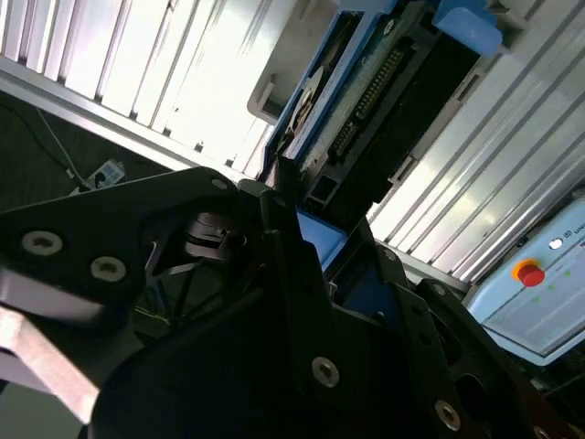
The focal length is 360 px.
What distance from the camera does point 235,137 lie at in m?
0.428

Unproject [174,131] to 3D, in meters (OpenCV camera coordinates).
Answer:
(-0.136, -0.101, 0.422)

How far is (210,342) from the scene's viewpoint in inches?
2.67

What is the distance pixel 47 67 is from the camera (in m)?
0.383

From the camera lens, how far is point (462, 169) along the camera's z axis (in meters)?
0.454

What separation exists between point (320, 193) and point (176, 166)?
35.4 centimetres

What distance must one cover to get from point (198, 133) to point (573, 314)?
1.959 ft

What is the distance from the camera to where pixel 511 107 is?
1.365ft

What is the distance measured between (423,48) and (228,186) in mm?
69

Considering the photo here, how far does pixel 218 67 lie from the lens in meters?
0.388

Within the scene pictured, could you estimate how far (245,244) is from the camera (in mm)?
110

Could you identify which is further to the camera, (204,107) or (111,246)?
(204,107)

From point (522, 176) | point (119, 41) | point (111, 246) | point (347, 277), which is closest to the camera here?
point (111, 246)

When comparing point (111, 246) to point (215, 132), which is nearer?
point (111, 246)

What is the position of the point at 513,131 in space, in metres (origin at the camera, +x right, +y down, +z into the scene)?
(0.267, -0.104, 0.430)

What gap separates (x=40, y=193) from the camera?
1.359 m

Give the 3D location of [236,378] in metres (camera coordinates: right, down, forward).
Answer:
(-0.010, 0.028, 0.064)

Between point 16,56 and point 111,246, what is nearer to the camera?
point 111,246

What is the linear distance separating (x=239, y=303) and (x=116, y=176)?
4.603 ft

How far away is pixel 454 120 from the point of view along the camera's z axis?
422mm

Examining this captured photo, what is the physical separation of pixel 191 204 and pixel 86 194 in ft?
0.081

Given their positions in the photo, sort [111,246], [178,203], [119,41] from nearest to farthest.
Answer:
[111,246] → [178,203] → [119,41]

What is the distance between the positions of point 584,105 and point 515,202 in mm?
134
